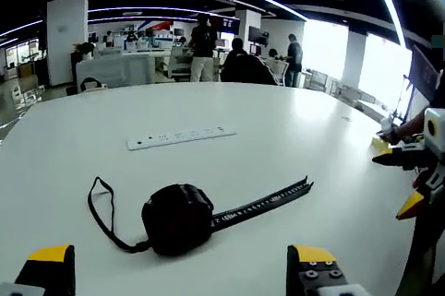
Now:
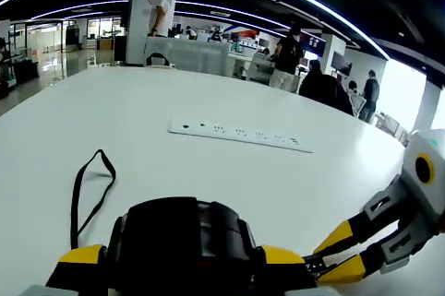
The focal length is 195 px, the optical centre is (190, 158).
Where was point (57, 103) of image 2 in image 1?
[27, 150]
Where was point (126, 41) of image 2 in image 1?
[47, 63]
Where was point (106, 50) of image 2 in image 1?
[28, 76]
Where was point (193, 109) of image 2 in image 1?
[137, 124]
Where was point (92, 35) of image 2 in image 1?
[12, 64]
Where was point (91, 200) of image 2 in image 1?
[106, 210]
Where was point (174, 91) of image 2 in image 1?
[116, 113]
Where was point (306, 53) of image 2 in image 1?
[222, 34]
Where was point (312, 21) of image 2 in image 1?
[224, 1]
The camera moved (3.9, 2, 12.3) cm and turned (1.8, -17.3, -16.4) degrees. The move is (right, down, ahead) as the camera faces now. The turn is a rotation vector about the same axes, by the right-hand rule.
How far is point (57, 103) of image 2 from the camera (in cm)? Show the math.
In image 1: (27, 150)
Lens distortion: too large to triangulate
Estimated depth ≈ 37.8 cm
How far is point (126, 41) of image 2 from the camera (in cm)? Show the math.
In image 1: (47, 63)
Lens distortion: too large to triangulate
Estimated depth ≈ 426.3 cm
